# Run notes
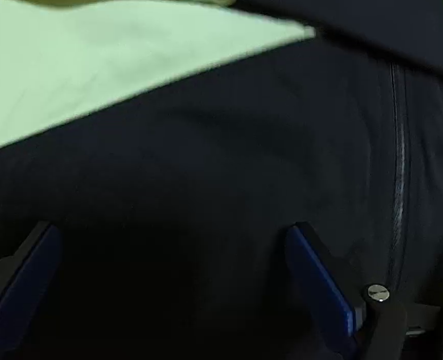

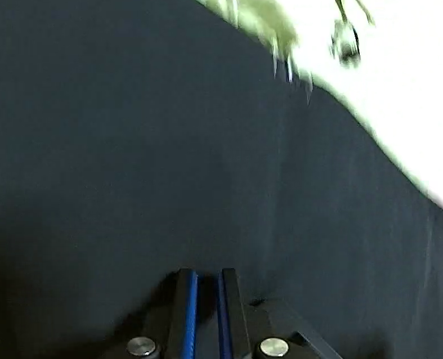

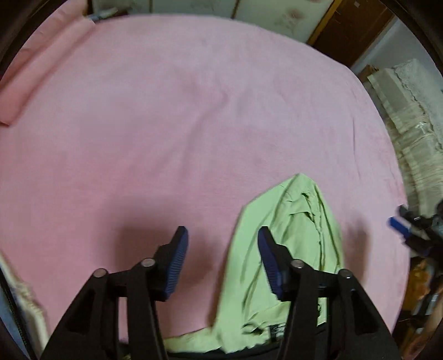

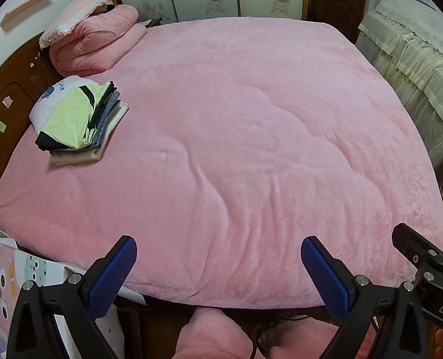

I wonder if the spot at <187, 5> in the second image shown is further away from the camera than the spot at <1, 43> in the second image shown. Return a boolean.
True

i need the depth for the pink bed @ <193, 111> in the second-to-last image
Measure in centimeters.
About 25.5 centimeters.

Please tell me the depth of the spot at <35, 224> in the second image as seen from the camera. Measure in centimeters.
Close to 9.8 centimeters.

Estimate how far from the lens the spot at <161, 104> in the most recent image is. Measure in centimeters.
I'd estimate 64.3 centimeters.

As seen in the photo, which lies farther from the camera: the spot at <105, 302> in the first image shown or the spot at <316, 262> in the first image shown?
I'd go with the spot at <105, 302> in the first image shown.

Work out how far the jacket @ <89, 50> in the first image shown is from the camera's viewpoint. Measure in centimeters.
Depth: 12.8 centimeters.

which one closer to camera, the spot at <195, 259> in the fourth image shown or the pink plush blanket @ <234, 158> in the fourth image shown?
The spot at <195, 259> in the fourth image shown, by the look of it.

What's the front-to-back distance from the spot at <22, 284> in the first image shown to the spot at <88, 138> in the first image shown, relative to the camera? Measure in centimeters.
About 4.7 centimeters further away.

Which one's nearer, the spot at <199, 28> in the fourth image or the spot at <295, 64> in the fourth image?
It looks like the spot at <295, 64> in the fourth image is nearer.

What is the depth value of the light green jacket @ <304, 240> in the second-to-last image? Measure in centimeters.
Somewhere near 22.2 centimeters.

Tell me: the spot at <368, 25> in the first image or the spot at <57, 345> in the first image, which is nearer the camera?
The spot at <57, 345> in the first image is closer to the camera.

